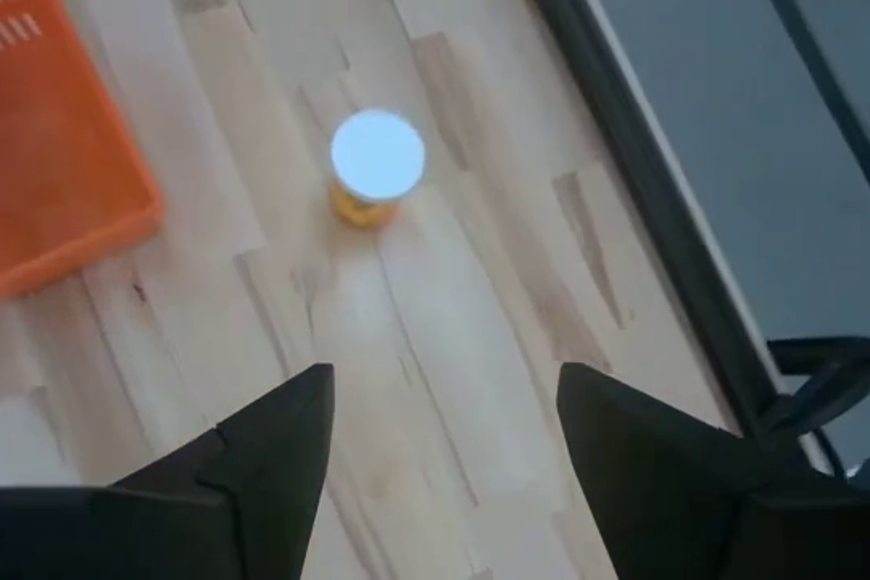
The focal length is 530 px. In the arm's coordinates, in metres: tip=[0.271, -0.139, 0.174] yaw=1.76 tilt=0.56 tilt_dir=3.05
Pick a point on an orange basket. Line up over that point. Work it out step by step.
Orange basket: at (18, 192)
Where the gripper would land: (358, 384)
Error right in the picture: about -0.184 m
Error up in the picture: about 0.100 m
Picture right, in the arm's axes = (cos(yaw), sin(yaw)) = (cos(1.76), sin(1.76)) = (-0.188, 0.982)
Picture up, in the arm's axes = (-sin(yaw), cos(yaw)) = (-0.982, -0.188)
Move = error right * picture right + error up * picture up = -0.184 * (-0.188, 0.982) + 0.100 * (-0.982, -0.188) = (-0.064, -0.199) m
Goal = tip + move = (0.271, -0.139) + (-0.064, -0.199) = (0.207, -0.338) m
Length of the move = sqrt((-0.064)^2 + (-0.199)^2) = 0.209 m
Lined up to begin with (within 0.02 m)? 0.209 >= 0.02, so no
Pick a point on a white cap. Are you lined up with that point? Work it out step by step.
White cap: at (376, 142)
Where the gripper would land: (358, 384)
Error right in the picture: about 0.000 m
Error up in the picture: about 0.112 m
Picture right, in the arm's axes = (cos(yaw), sin(yaw)) = (cos(1.76), sin(1.76)) = (-0.188, 0.982)
Picture up, in the arm's axes = (-sin(yaw), cos(yaw)) = (-0.982, -0.188)
Move = error right * picture right + error up * picture up = 0.000 * (-0.188, 0.982) + 0.112 * (-0.982, -0.188) = (-0.110, -0.021) m
Goal = tip + move = (0.271, -0.139) + (-0.110, -0.021) = (0.161, -0.160) m
Length of the move = sqrt((-0.110)^2 + (-0.021)^2) = 0.112 m
Lined up (within 0.02 m)? 0.112 >= 0.02, so no
